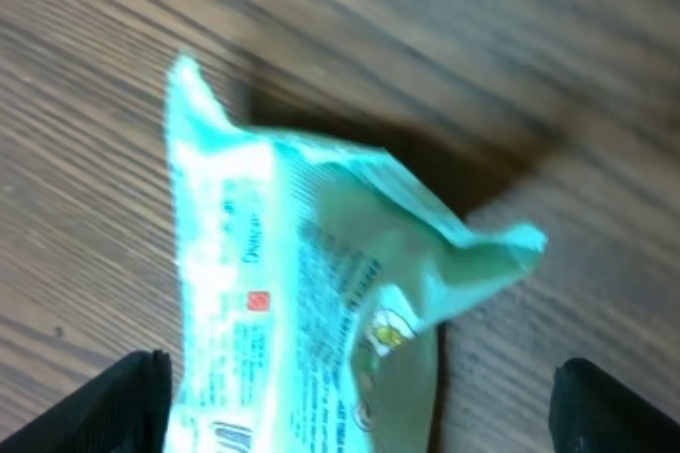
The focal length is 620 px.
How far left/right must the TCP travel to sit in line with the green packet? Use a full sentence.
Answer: The lateral shift required before the jaws line up with the green packet is 0.5 centimetres to the left.
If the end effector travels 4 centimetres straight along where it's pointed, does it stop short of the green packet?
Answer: No.
